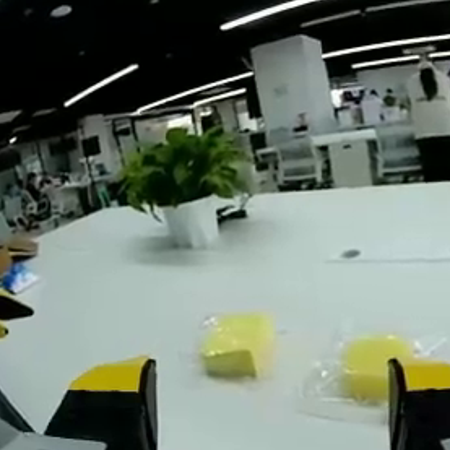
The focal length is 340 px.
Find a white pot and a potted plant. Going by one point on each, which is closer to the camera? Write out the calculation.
White pot: at (192, 221), depth ≈ 90.1 cm
Potted plant: at (174, 177), depth ≈ 81.1 cm
Compare the depths: 81.1 < 90.1
Closer: potted plant
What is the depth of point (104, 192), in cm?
469.1
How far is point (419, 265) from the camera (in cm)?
57.7
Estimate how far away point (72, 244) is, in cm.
126.9
